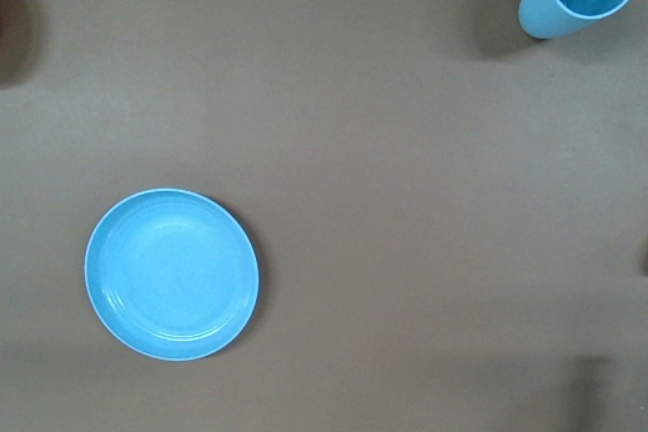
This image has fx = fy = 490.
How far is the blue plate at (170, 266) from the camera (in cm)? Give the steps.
Physical size: about 19.7 cm
Opposite edges: (85, 274), (257, 274)
Apparent size = 257 - 85 = 172 px
Distance from the camera = focal length * physical size / apparent size = 490 * 19.7 / 172 = 56.1 cm
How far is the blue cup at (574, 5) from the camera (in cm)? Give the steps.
Physical size: about 9.6 cm
Opposite edges: (520, 5), (623, 5)
Apparent size = 623 - 520 = 103 px
Distance from the camera = focal length * physical size / apparent size = 490 * 9.6 / 103 = 45.7 cm
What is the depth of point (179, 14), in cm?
51.2
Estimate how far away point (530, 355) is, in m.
0.579
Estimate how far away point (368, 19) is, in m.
0.510
